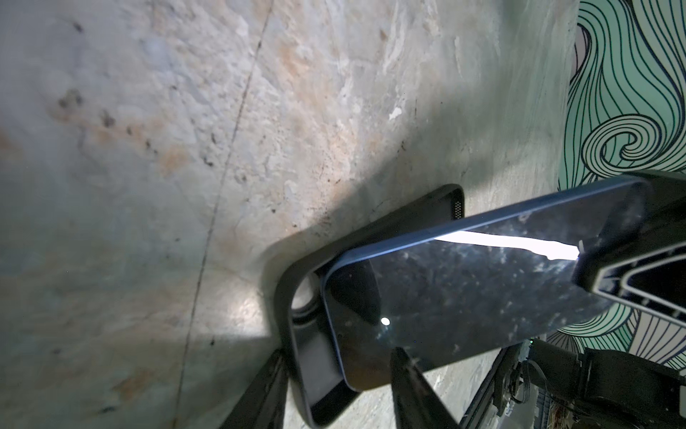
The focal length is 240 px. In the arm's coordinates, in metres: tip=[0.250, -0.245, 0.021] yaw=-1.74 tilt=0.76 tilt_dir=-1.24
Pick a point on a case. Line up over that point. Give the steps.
Case: pixel (297, 356)
Going straight down, the gripper lands at: (317, 345)
Offset right in the image ≈ -0.013 m
Offset up in the image ≈ 0.004 m
Image right, in the arm's axes = (cos(yaw), sin(yaw)) = (cos(-1.74), sin(-1.74)) = (-0.168, -0.986)
Image up, in the arm's axes = (-sin(yaw), cos(yaw)) = (0.986, -0.168)
Move = offset right · image right + offset up · image up = -0.013 · (-0.168, -0.986) + 0.004 · (0.986, -0.168) = (0.006, 0.012) m
New position = tip + move = (0.250, -0.245) + (0.006, 0.012) = (0.256, -0.233) m
Distance to move = √(0.006² + 0.012²) = 0.013 m
Lined up to begin with (within 0.02 m)? 0.013 < 0.02, so yes
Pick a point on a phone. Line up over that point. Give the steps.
Phone: pixel (463, 290)
Going straight down, the gripper lands at: (317, 345)
Offset right in the image ≈ 0.050 m
Offset up in the image ≈ 0.022 m
Image right, in the arm's axes = (cos(yaw), sin(yaw)) = (cos(-1.74), sin(-1.74)) = (-0.168, -0.986)
Image up, in the arm's axes = (-sin(yaw), cos(yaw)) = (0.986, -0.168)
Move = offset right · image right + offset up · image up = 0.050 · (-0.168, -0.986) + 0.022 · (0.986, -0.168) = (0.013, -0.053) m
New position = tip + move = (0.250, -0.245) + (0.013, -0.053) = (0.263, -0.298) m
Distance to move = √(0.013² + (-0.053)²) = 0.055 m
Lined up to begin with (within 0.02 m)? 0.055 ≥ 0.02, so no
